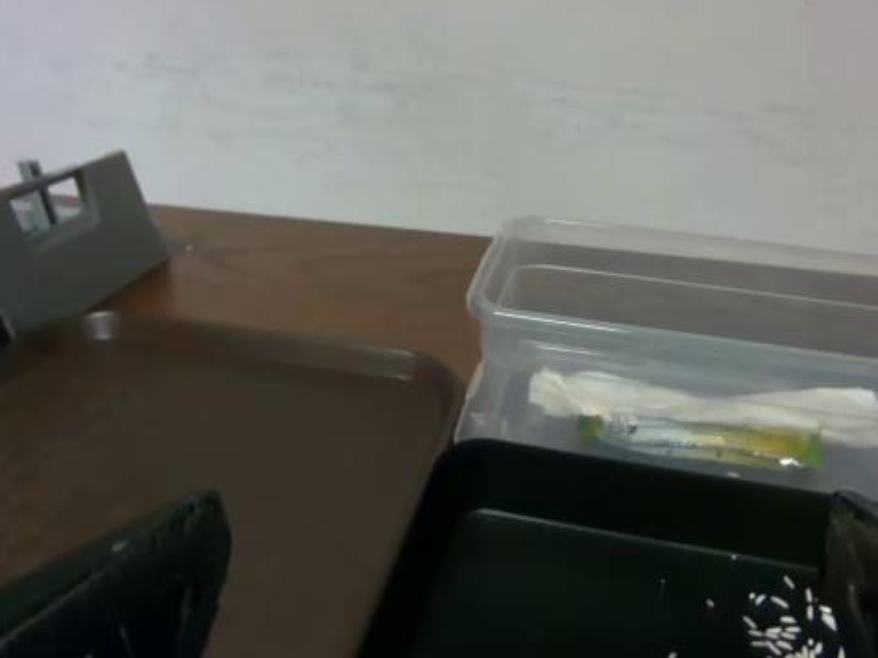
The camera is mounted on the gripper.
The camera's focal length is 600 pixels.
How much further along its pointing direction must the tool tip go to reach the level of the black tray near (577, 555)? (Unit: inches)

Roughly 5.7in.

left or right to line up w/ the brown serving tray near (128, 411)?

Left.

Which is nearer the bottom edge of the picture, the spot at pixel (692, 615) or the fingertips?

The spot at pixel (692, 615).

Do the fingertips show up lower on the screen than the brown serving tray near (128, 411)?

Yes.

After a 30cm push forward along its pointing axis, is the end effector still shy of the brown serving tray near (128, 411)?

No.

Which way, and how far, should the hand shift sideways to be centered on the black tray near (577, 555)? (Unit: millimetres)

Right by 29mm.

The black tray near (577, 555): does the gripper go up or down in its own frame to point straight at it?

Down.

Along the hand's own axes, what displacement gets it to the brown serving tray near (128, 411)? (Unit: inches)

Left by 9.1in, down by 4.9in and forward by 8.9in.

